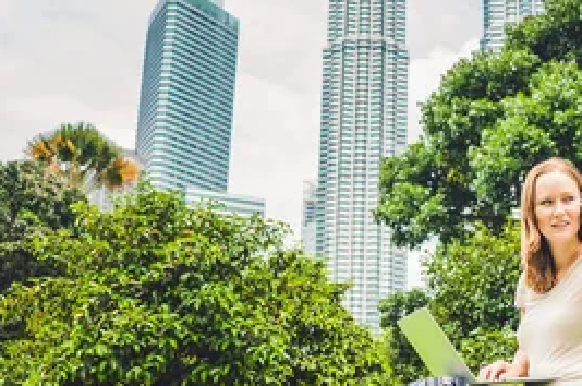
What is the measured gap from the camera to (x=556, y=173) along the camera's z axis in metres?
3.81

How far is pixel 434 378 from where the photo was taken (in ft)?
11.9

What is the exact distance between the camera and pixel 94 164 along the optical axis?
30.8m

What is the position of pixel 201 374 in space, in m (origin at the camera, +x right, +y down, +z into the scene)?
(-1.03, 2.17, 8.66)

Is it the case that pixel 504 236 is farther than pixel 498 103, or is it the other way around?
pixel 498 103

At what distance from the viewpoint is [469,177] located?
1781 cm

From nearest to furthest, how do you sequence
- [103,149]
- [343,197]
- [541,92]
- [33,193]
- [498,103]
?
[541,92] < [498,103] < [33,193] < [103,149] < [343,197]

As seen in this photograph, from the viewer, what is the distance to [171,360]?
349 inches

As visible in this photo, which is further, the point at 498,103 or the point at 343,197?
the point at 343,197

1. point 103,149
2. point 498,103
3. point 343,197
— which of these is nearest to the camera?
point 498,103

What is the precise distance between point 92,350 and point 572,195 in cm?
610

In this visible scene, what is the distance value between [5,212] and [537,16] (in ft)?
61.4

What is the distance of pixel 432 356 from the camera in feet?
12.2

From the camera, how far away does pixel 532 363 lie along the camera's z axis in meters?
3.74

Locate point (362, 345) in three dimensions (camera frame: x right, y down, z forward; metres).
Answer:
(1.24, 2.58, 11.76)

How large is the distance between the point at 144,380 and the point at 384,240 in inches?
2335

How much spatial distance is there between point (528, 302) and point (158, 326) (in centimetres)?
552

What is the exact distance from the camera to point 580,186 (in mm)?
3850

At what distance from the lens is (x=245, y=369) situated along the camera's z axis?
28.5 ft

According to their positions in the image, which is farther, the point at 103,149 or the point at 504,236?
the point at 103,149

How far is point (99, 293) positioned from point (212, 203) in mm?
2147

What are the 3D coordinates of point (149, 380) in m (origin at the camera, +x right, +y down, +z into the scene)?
(-1.57, 2.14, 8.34)

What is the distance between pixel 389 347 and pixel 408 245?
357 centimetres
